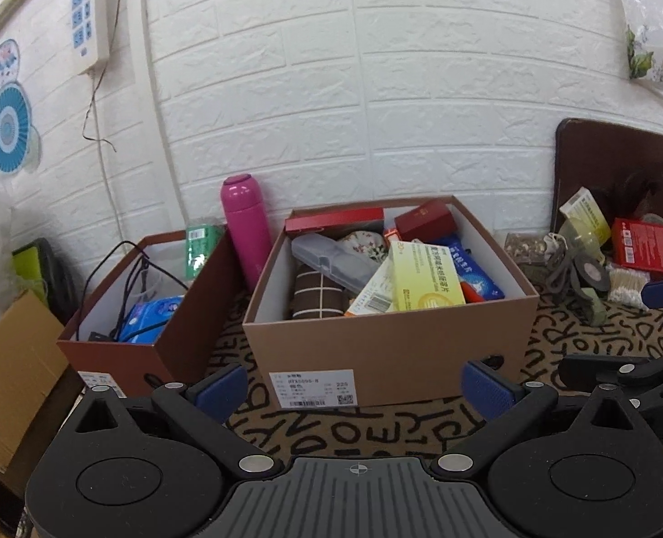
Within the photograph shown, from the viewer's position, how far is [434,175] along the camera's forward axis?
504 mm

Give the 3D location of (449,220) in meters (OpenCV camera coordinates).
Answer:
(0.168, -0.071, 0.462)

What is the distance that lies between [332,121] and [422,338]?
35.0 cm

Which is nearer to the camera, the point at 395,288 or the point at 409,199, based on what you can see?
the point at 395,288

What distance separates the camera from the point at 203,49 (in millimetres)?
418

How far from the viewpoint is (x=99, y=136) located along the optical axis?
484mm

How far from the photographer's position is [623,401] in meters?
0.06

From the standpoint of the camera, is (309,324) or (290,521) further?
(309,324)

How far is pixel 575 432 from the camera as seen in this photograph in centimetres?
5.7

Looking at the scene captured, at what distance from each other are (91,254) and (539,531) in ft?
2.63

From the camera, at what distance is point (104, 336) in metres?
0.36

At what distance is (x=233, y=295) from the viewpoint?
52.8 centimetres

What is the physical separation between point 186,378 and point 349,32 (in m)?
0.51

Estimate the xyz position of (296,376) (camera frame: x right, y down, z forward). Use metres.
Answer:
(-0.034, 0.100, 0.307)

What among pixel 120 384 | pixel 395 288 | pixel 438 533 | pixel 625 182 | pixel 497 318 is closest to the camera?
pixel 438 533

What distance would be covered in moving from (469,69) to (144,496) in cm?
55.6

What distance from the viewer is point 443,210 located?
466 millimetres

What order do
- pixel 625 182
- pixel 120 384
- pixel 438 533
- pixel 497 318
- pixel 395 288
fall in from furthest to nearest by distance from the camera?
pixel 625 182 → pixel 120 384 → pixel 395 288 → pixel 497 318 → pixel 438 533

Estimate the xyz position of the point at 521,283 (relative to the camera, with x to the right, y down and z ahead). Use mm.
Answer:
(179, 13, 286)

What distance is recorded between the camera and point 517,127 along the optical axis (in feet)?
1.47

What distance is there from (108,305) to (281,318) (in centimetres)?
28.8

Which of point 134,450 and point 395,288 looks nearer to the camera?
point 134,450

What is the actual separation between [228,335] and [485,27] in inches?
23.54
